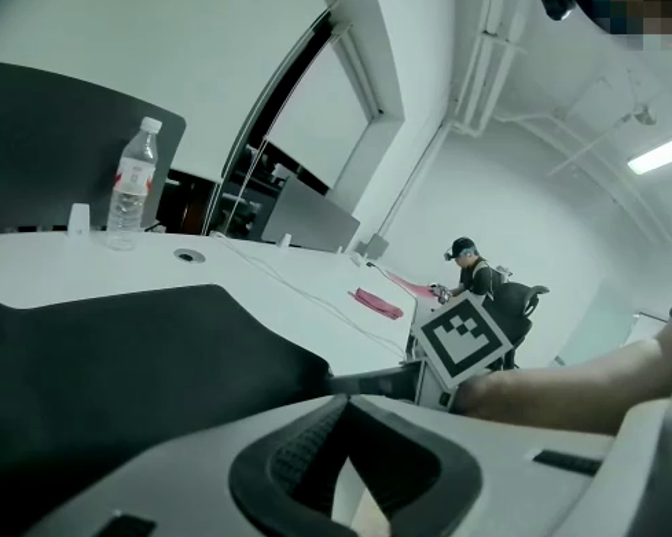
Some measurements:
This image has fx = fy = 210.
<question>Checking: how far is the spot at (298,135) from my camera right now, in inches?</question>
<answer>36.0 inches</answer>
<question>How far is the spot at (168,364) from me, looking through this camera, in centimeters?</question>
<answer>16.8 centimeters</answer>
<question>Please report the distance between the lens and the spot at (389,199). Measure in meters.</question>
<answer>2.032 meters</answer>
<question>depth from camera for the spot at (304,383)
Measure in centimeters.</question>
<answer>24.1 centimeters</answer>
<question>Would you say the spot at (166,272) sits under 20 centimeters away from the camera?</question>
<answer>No</answer>
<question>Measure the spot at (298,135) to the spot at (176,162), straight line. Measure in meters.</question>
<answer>0.594 meters</answer>
